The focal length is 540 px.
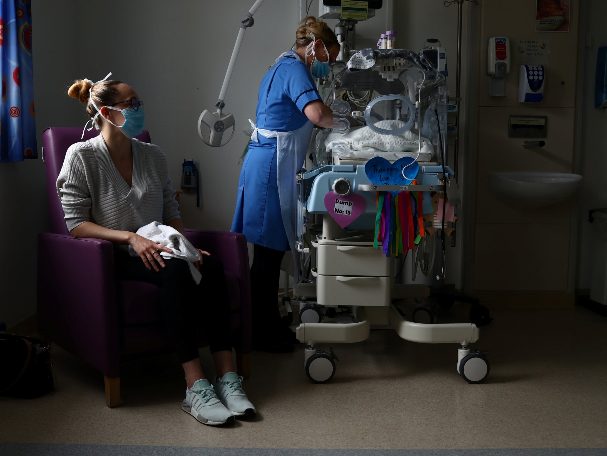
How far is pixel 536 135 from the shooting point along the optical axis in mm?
3105

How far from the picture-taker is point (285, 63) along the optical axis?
214 centimetres

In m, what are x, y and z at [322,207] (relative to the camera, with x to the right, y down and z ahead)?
(0.07, -0.07, 1.90)

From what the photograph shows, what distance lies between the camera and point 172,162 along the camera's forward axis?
10.3 feet

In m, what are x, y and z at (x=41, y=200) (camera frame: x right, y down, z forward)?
(-1.26, -0.13, 2.54)

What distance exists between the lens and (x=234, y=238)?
193cm

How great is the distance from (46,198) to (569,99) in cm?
288

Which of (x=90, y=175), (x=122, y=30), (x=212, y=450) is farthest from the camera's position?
(x=122, y=30)

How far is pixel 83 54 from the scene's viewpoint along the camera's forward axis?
2993 millimetres

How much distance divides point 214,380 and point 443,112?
1318 millimetres

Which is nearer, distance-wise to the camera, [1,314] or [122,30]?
[1,314]

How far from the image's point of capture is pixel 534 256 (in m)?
3.17

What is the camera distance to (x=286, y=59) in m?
2.15

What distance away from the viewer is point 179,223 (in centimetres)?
206

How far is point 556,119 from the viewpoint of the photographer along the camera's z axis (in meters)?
3.11

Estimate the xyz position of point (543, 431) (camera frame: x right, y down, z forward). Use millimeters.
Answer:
(712, 605, 1610)

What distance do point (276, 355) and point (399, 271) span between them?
863 millimetres

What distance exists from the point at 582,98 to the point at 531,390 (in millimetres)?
2013

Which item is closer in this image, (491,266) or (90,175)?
(90,175)

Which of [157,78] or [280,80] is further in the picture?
[157,78]

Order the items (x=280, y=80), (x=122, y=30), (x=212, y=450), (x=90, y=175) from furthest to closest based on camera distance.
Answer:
(x=122, y=30) > (x=280, y=80) > (x=90, y=175) > (x=212, y=450)

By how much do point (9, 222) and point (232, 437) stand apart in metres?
1.43

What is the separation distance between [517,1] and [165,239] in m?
2.45
